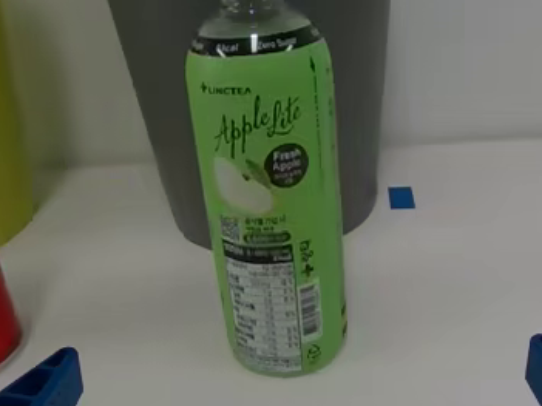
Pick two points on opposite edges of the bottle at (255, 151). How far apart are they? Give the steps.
Physical size ≈ 5.9 cm
Opposite edges: (198, 155), (335, 147)
Apparent size = √((335 - 198)² + (155 - 147)²) = 137 px
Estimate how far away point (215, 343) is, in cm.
33.0
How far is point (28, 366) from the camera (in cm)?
32.2
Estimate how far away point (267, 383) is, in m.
0.30
